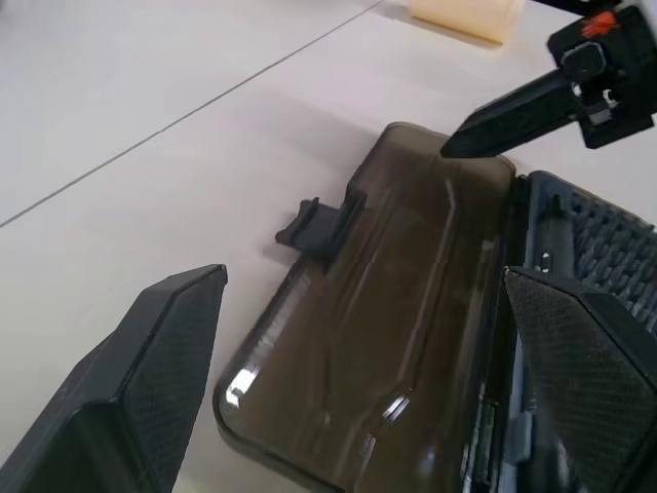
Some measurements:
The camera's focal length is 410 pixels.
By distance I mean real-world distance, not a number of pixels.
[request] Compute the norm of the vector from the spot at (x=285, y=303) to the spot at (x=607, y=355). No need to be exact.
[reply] Roughly 13 cm.
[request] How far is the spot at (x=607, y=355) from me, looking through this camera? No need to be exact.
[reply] 6 cm.
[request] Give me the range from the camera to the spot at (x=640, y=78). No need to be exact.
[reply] About 18 cm.
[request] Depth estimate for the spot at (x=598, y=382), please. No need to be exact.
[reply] Approximately 7 cm.
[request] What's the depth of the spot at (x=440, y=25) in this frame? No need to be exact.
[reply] It's about 45 cm away.
